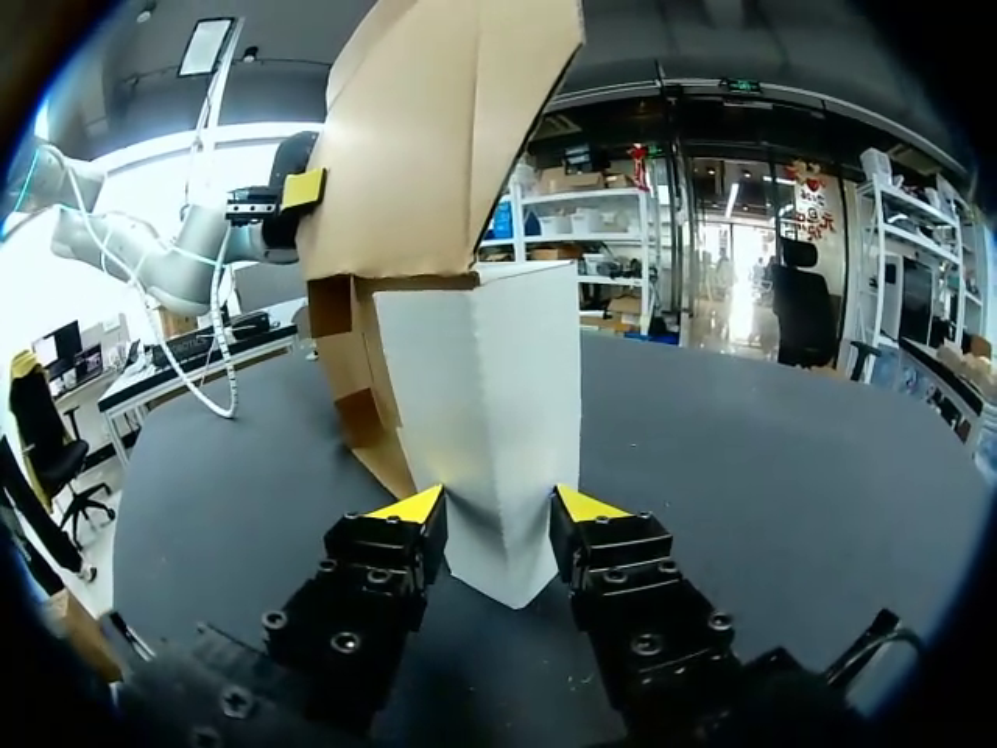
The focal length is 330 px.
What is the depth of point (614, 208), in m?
2.379
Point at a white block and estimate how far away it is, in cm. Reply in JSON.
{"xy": [485, 391], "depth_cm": 7.8}
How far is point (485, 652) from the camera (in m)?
0.097
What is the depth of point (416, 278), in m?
0.082
